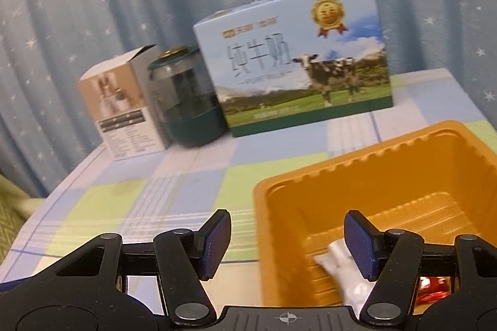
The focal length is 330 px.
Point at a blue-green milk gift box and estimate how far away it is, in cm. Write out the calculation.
Position in the image: (304, 56)
Endpoints: (211, 77), (382, 39)
Size in the image = sqrt((382 - 211)**2 + (77 - 39)**2) = 175 px
Actual size ~ 27.3 cm
Distance from the camera = focal length * actual size / size in the image = 330 * 27.3 / 175 = 51.5 cm
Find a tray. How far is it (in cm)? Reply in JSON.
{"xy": [435, 182], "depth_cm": 31.6}
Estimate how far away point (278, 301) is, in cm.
19.6
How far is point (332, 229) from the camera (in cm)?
32.3
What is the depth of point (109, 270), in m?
0.067
